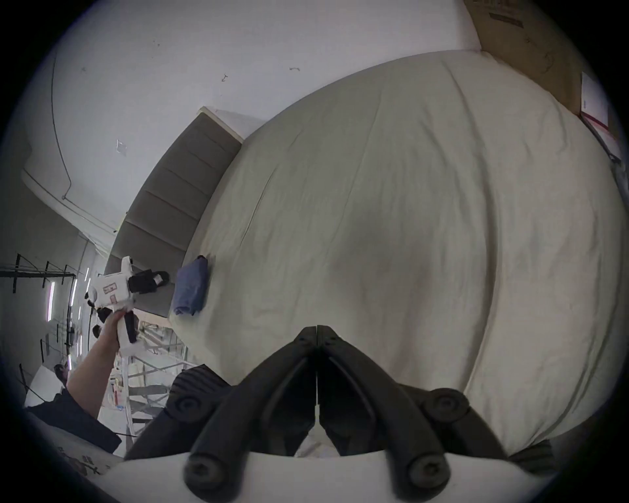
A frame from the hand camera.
Can you tell how much farther the camera is from the point at <253, 298> than from the point at <429, 314>?
Answer:
6.8 inches.
Can you tell how much farther the camera is from the point at <254, 337> than from the point at <324, 305>?
Answer:
2.0 inches.
Can you tell how much farther the camera is from the point at <282, 229> than from the point at <385, 327>?
Answer:
7.0 inches.
In the actual world, the point at <282, 229> is how far from the point at <253, 298>?
Answer:
5.9 inches.
